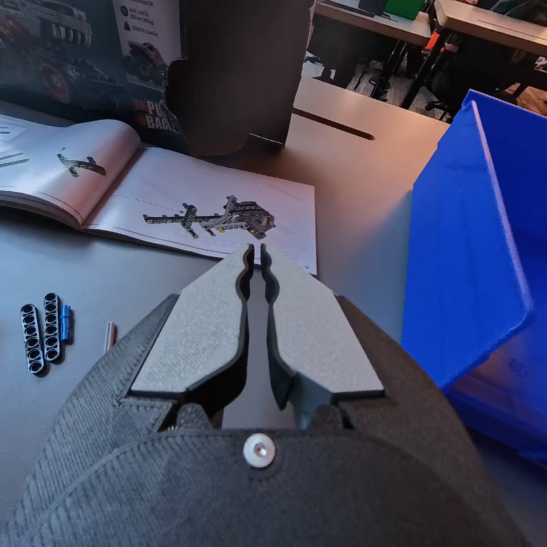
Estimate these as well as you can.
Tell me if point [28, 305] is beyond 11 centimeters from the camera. yes
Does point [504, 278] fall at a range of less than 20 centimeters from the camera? yes
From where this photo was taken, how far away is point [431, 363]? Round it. approximately 15 centimeters
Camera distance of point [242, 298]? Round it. approximately 10 centimeters
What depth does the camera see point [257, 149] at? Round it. approximately 32 centimeters
